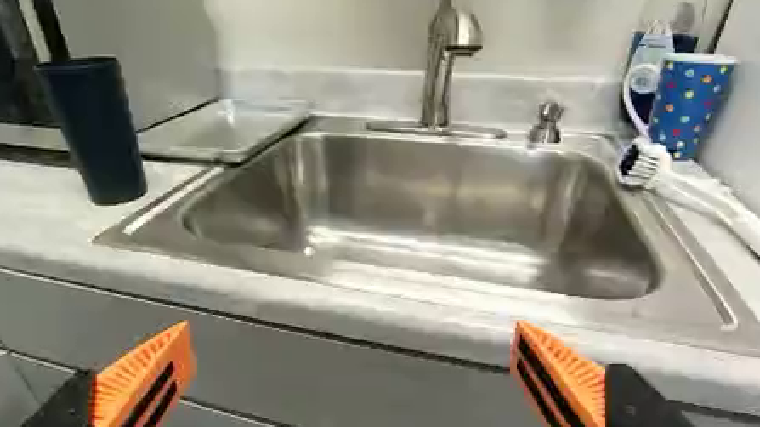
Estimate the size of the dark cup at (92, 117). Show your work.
True span ≈ 17.0 cm
Opposite edges: (76, 60), (116, 203)
Span in the image = √((116 − 76)² + (203 − 60)²) = 148 px
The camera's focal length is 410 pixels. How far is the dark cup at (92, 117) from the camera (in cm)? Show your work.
Distance = focal length × true span / span in the image = 410 × 17.0 / 148 = 47.1 cm
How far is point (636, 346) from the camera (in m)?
0.302
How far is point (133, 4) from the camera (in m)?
0.646
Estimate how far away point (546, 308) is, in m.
0.337
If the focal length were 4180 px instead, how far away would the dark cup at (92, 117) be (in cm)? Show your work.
Distance = focal length × true span / span in the image = 4180 × 17.0 / 148 = 480.1 cm
